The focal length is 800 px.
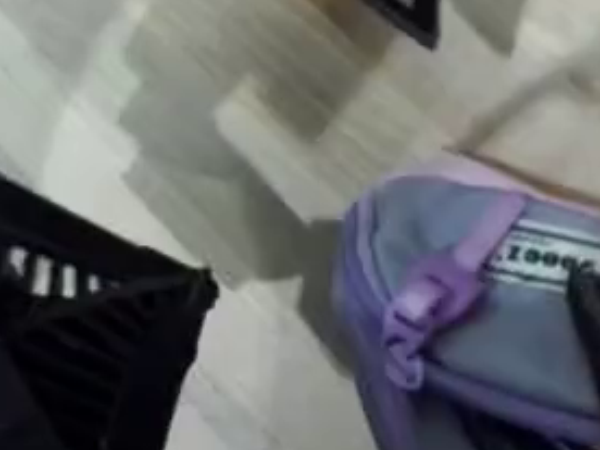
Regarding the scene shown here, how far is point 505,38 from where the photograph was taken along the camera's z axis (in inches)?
10.08

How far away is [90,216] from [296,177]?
0.095 metres

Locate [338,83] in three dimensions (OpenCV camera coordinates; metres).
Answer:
(0.014, -0.051, 0.283)

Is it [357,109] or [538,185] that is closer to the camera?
[538,185]

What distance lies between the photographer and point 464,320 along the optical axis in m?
0.200

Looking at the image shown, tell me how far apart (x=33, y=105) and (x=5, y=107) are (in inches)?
0.58

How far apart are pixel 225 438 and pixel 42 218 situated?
0.497 feet

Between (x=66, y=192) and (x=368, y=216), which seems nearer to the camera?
(x=368, y=216)

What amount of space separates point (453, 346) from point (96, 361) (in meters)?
0.087

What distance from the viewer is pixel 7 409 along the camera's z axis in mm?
131

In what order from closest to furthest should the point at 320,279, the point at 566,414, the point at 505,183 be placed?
1. the point at 566,414
2. the point at 505,183
3. the point at 320,279

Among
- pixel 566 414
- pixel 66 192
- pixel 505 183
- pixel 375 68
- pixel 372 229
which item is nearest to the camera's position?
pixel 566 414

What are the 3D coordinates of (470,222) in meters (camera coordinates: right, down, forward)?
(0.049, -0.001, 0.222)

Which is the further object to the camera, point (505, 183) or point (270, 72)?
point (270, 72)

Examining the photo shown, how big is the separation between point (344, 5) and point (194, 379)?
15.9 centimetres

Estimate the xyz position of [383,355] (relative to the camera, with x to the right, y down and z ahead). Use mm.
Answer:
(21, 33, 199)

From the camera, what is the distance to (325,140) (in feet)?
0.946

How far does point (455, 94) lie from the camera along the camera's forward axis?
0.872 feet

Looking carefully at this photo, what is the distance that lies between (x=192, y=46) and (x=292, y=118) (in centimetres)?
4.9

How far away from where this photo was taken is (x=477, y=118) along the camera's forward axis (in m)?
0.264

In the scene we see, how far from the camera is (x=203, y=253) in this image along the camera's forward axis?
317 millimetres

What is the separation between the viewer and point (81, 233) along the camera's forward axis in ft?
0.702

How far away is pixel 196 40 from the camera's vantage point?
0.304m
